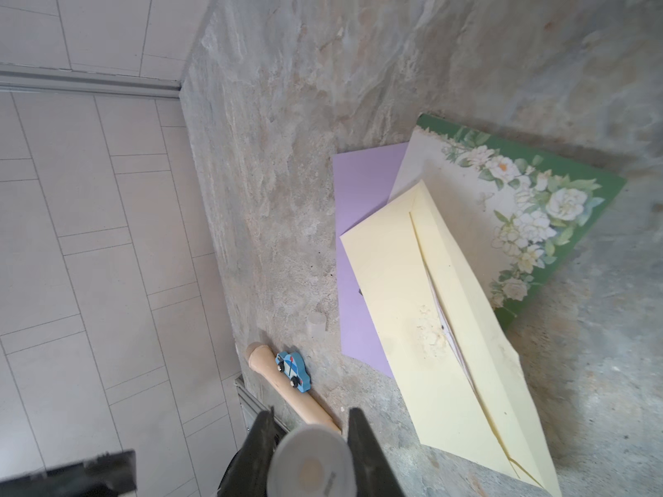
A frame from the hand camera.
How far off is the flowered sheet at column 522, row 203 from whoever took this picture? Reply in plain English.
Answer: Looks like 18.2 centimetres.
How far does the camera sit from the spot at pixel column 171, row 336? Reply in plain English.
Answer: That's 66.4 centimetres.
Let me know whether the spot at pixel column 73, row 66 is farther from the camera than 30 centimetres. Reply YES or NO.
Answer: YES
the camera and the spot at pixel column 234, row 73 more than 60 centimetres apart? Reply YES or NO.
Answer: NO
